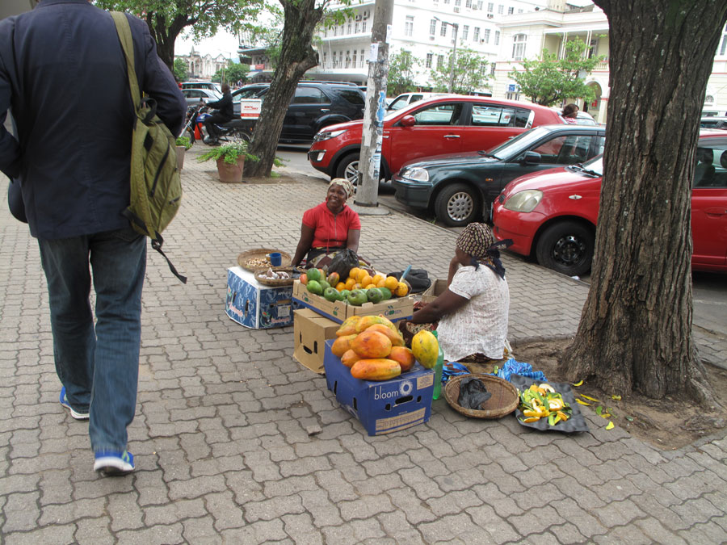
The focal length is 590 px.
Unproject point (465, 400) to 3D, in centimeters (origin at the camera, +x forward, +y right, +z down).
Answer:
(366, 63, 79)

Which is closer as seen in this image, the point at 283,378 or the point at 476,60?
the point at 283,378

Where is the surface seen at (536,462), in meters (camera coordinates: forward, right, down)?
(3.18, 0.93, 1.02)

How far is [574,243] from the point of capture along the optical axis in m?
7.15

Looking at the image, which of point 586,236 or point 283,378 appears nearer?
point 283,378

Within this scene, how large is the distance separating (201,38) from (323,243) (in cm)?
2325

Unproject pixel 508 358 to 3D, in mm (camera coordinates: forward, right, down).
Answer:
(4402, 1078, 636)

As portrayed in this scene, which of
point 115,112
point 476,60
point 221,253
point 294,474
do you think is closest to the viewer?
point 115,112

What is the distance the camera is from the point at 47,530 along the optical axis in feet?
7.86

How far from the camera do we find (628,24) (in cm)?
364

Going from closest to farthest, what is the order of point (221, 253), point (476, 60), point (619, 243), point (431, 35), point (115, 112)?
point (115, 112), point (619, 243), point (221, 253), point (476, 60), point (431, 35)

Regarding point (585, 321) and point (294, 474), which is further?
point (585, 321)

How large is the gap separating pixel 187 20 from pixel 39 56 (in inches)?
897

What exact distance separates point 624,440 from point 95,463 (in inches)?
111

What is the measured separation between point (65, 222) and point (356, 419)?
189cm

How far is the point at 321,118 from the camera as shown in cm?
1634

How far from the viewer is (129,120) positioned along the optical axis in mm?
2518

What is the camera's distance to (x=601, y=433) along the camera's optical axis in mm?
3508

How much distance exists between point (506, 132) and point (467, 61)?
39221 mm

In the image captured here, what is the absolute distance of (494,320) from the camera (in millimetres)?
4168

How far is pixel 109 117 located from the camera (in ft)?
8.00

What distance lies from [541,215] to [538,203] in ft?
0.55

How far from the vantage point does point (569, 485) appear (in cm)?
300
